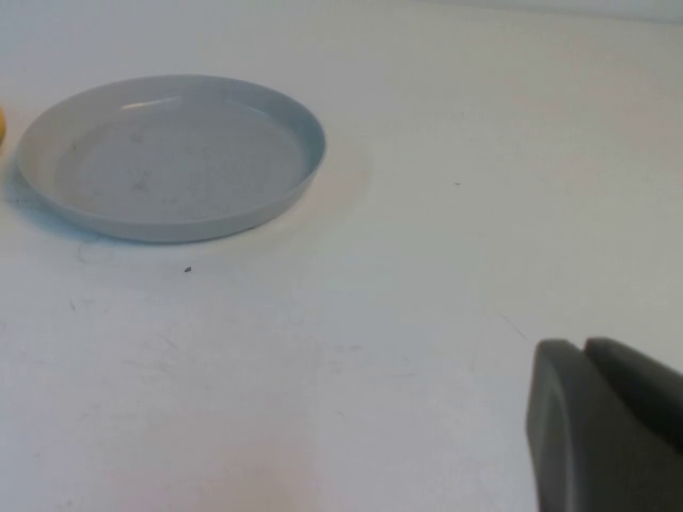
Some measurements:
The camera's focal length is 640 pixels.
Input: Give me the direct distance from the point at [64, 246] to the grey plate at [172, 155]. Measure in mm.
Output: 111 millimeters
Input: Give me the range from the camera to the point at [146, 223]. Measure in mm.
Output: 352 millimeters
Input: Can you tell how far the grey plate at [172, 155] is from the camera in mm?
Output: 441 millimeters
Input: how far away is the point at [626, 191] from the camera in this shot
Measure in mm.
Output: 466 millimeters
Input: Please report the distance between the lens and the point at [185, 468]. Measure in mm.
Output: 261 millimeters
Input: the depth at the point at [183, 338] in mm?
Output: 316 millimeters
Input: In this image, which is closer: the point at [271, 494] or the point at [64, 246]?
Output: The point at [271, 494]
